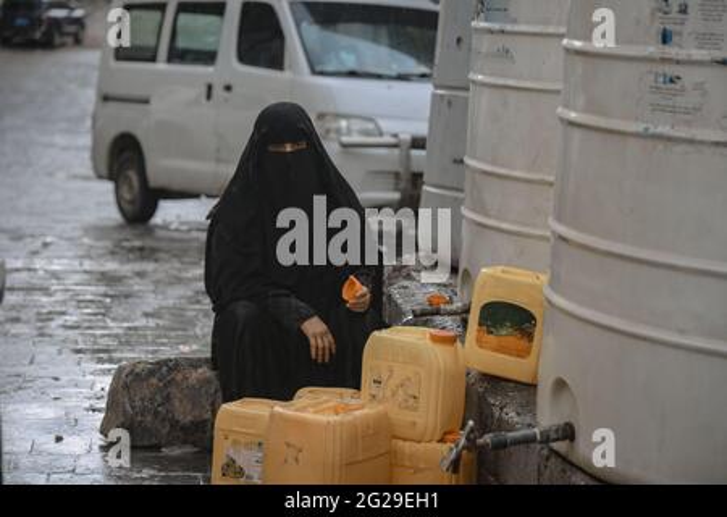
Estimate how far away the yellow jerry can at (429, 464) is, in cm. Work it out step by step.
Edge pixels: (390, 461), (476, 461)
Physical size ≈ 28.5 cm
Size in pixels = 476 − 390 = 86 px
Focal length ≈ 3050 px
Distance from the camera = focal length × physical size ÷ size in pixels = 3050 × 28.5 ÷ 86 = 1010.8 cm
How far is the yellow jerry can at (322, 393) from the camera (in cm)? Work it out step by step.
Edge pixels: (295, 393), (360, 392)
Physical size ≈ 22.6 cm
Size in pixels = √((360 − 295)² + (393 − 392)²) = 65 px
Distance from the camera = focal length × physical size ÷ size in pixels = 3050 × 22.6 ÷ 65 = 1060.5 cm
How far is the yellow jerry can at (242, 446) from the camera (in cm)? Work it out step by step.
Edge pixels: (246, 398), (246, 484)
Physical size ≈ 29.5 cm
Size in pixels = 484 − 398 = 86 px
Distance from the camera = focal length × physical size ÷ size in pixels = 3050 × 29.5 ÷ 86 = 1046.2 cm
